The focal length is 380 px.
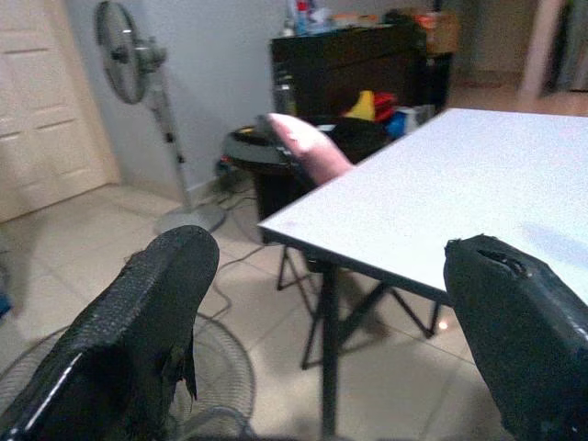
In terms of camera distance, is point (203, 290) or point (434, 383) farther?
point (434, 383)

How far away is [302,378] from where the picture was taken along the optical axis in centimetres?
97.0

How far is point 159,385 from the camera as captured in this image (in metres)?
0.07

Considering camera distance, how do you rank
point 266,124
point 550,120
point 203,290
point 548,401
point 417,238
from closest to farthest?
point 548,401 < point 203,290 < point 417,238 < point 550,120 < point 266,124

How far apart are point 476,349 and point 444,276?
22 mm

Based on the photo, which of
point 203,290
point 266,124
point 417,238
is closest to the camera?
point 203,290

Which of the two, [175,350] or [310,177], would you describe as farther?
[310,177]

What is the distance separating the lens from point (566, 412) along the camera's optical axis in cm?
6.1

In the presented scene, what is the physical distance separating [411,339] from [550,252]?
720 millimetres

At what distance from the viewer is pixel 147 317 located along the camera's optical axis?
0.07 meters

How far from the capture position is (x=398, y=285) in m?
0.37

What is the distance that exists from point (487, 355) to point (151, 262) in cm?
7.3

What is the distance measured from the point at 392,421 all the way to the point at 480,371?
0.88 metres

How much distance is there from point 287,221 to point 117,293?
41.4cm

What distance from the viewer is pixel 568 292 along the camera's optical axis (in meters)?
0.07

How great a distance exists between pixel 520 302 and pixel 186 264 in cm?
6.7

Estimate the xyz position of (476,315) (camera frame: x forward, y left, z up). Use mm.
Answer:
(85, -40, -22)

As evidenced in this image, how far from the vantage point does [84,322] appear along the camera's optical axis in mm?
61

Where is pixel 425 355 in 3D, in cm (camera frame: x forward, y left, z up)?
(98.3, -33.3, -35.6)

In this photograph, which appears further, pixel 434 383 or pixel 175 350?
pixel 434 383

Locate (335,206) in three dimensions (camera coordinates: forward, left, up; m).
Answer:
(0.507, -0.051, 0.016)

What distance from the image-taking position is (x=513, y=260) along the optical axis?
7.7 cm

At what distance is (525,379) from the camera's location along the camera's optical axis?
2.74 inches
